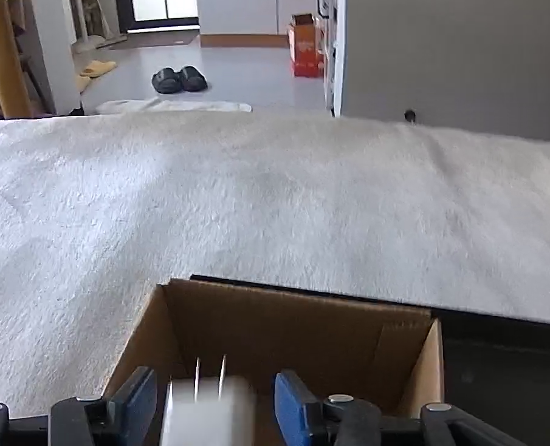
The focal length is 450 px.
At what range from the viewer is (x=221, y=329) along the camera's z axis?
0.250m

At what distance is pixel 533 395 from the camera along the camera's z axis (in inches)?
11.29

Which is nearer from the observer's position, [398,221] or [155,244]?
[155,244]

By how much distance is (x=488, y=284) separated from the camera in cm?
39.8

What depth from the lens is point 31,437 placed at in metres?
0.075

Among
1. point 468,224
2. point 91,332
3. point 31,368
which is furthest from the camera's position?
point 468,224

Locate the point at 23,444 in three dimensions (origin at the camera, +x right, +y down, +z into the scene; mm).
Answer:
(-51, 45, 74)

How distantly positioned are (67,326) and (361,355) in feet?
0.772

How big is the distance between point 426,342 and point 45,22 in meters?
1.784

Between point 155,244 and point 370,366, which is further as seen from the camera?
point 155,244

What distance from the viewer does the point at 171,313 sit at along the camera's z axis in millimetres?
245

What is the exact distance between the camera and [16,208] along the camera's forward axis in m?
0.488

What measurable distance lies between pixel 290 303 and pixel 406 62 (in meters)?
1.464

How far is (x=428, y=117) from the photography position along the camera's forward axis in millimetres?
1593

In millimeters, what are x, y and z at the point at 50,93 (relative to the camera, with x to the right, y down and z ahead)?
(-878, -544, 1605)

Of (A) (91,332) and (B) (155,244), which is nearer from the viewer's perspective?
(A) (91,332)

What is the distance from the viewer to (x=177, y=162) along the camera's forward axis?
1.858 feet

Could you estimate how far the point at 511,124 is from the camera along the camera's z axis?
1549mm

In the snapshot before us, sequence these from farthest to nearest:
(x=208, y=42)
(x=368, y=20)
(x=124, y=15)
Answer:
1. (x=124, y=15)
2. (x=208, y=42)
3. (x=368, y=20)

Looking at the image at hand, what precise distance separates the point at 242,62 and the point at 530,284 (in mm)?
2232

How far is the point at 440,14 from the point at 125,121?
1.190 meters

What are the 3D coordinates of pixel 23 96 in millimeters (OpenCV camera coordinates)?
(-602, -328, 959)

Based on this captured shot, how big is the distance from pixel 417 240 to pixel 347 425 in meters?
0.391
